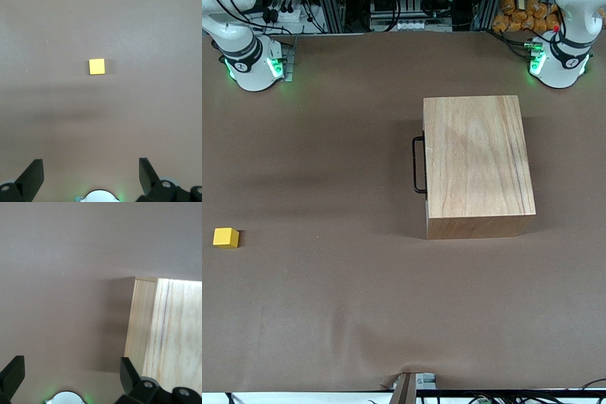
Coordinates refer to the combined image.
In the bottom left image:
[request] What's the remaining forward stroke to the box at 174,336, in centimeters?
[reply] 27.2 centimeters.
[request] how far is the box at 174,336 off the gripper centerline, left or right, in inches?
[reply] Right 10.1 inches.
